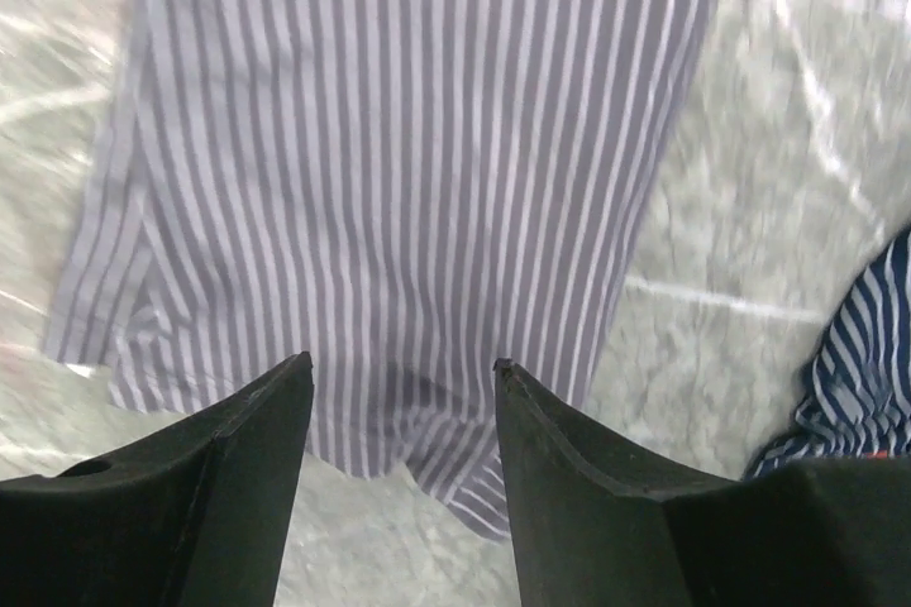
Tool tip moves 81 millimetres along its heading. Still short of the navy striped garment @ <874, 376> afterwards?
No

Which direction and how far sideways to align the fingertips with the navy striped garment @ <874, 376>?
Right: 19.1 centimetres

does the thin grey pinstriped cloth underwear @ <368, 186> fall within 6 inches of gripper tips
Yes

